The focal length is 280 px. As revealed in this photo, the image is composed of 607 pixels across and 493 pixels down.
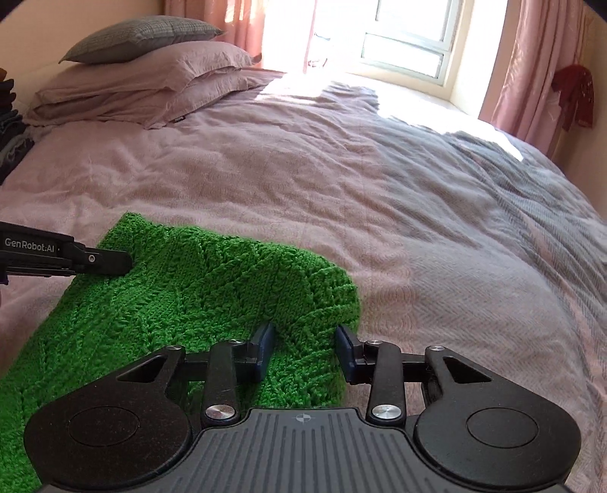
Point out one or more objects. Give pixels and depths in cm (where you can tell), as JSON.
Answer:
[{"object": "pink bedspread", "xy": [342, 182], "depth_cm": 38.1}, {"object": "bright window", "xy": [406, 42]}, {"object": "green cable-knit garment", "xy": [197, 303]}]

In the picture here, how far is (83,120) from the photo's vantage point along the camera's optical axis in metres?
0.53

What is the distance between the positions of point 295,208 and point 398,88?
216.1 cm

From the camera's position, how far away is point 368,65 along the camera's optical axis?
1972mm

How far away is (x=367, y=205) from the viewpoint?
0.34m

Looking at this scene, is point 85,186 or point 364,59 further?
point 364,59

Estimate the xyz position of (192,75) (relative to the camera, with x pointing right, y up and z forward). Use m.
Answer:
(-0.245, 0.411, 0.487)

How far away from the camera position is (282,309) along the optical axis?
134mm

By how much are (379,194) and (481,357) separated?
253mm

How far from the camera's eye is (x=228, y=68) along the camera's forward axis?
67.0 cm

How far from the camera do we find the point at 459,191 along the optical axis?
0.40 m

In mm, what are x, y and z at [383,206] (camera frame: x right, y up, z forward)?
(98, 70, 337)

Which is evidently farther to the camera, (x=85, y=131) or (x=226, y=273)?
(x=85, y=131)

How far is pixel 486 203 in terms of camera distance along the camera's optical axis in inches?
15.56

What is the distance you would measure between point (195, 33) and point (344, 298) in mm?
935

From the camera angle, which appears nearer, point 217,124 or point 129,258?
point 129,258

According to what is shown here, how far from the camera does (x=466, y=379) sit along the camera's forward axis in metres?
0.07

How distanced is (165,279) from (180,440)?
123mm
